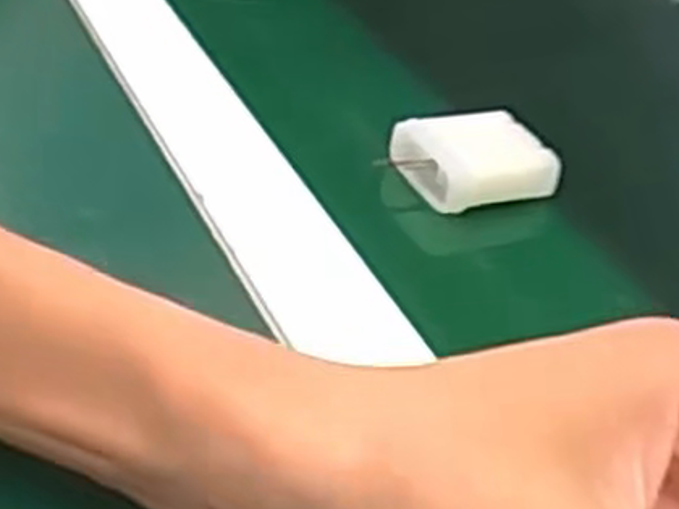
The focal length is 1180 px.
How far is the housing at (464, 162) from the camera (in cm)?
43.8
